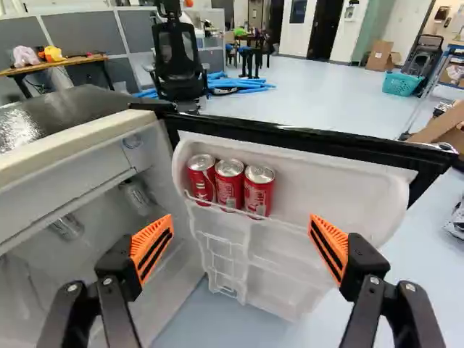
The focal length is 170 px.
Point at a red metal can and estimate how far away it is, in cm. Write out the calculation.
Pixel: (229, 170)
Edge pixels: (229, 159), (229, 207)
Span in the image = 207 − 159 = 48 px
True span ≈ 9.5 cm
Depth = focal length × true span ÷ span in the image = 170 × 9.5 ÷ 48 = 33.6 cm
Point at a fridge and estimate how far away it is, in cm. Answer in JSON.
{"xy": [105, 143], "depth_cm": 29.4}
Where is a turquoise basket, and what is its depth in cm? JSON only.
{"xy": [399, 83], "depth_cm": 291.9}
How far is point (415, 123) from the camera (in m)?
2.09
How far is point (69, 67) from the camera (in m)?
2.12
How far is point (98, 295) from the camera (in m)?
0.10
